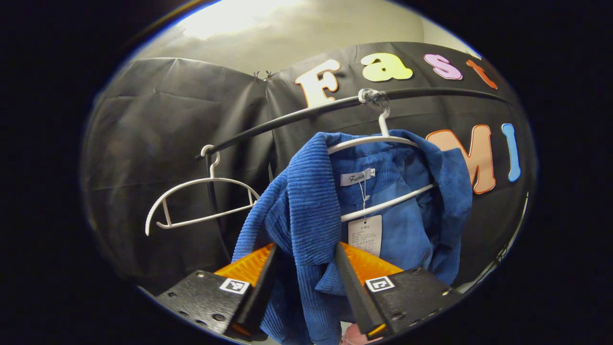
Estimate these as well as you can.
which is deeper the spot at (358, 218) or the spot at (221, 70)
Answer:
The spot at (221, 70) is the more distant one.
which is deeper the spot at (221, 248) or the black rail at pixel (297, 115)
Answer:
The spot at (221, 248) is the more distant one.
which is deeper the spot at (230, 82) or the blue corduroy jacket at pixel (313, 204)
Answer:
The spot at (230, 82) is the more distant one.
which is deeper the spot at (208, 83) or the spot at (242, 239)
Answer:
The spot at (208, 83) is the more distant one.
